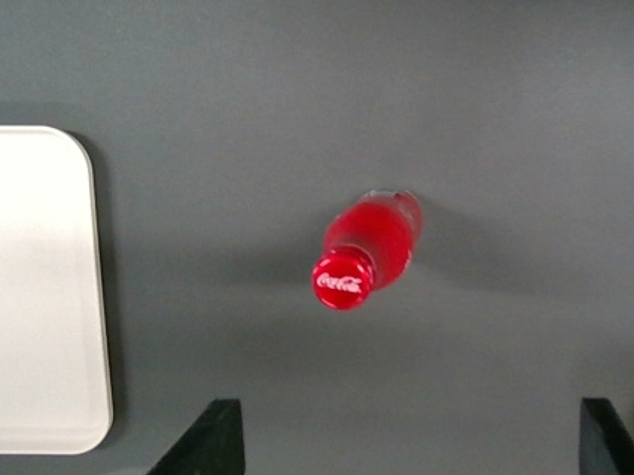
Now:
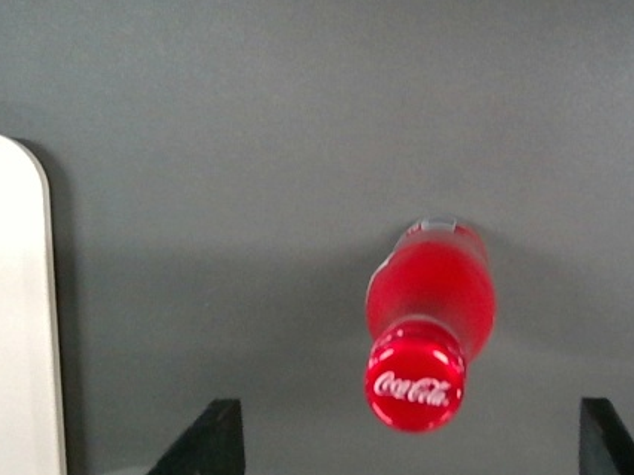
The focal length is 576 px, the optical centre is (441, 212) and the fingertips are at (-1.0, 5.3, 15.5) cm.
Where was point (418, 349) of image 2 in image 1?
[346, 261]
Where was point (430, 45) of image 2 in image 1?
[378, 56]
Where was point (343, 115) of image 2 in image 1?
[313, 111]
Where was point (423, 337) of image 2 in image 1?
[347, 254]
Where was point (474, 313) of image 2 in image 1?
[394, 249]
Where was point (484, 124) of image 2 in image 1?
[420, 116]
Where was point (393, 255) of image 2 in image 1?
[345, 211]
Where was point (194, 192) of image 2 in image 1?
[202, 171]
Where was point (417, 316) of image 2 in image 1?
[347, 243]
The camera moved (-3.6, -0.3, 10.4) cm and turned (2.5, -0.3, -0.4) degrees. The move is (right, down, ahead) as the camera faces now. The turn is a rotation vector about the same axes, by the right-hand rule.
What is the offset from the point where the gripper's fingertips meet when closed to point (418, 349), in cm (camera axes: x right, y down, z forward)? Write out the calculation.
Same point in image 1: (346, 261)
Lens distortion: small
With the camera's turn undone = (346, 261) rotated by (-2.5, 0.3, 0.4) degrees = (348, 286)
Parallax in x = 348 - 418 = -70 px
Pixels from centre = 348 - 441 = -93 px
Depth = (focal length * move right - pixels from centre * move ahead) / parallax = (576 * (-3.6) - (-93) * 10.4) / (-70) = (-2073.6 - (-967.2)) / (-70) = -1106.4 / (-70) = 15.8 cm
Right of the camera = (x - centre x) * depth / focal length = (418 - 441) * 15.8 / 576 = -0.6 cm
Down from the camera = (y - centre y) * depth / focal length = (349 - 212) * 15.8 / 576 = 3.8 cm
Offset = (right, down, depth) - fingertips = (-0.6, 3.8, 15.8) - (-1.0, 5.3, 15.5) = (0.4, -1.5, 0.3) cm
Would the fingertips close on that exact spot? maybe
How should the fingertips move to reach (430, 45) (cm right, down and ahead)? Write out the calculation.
Same point in image 1: (378, 56)
Lens distortion: small
With the camera's turn undone = (378, 56) rotated by (-2.5, 0.3, 0.4) degrees = (383, 82)
Parallax in x = 383 - 430 = -47 px
Pixels from centre = 383 - 441 = -58 px
Depth = (focal length * move right - pixels from centre * move ahead) / parallax = (576 * (-3.6) - (-58) * 10.4) / (-47) = (-2073.6 - (-603.2)) / (-47) = -1470.4 / (-47) = 31.3 cm
Right of the camera = (x - centre x) * depth / focal length = (430 - 441) * 31.3 / 576 = -0.6 cm
Down from the camera = (y - centre y) * depth / focal length = (45 - 212) * 31.3 / 576 = -9.1 cm
Offset = (right, down, depth) - fingertips = (-0.6, -9.1, 31.3) - (-1.0, 5.3, 15.5) = (0.4, -14.4, 15.8) cm
Would the fingertips close on that exact spot? no
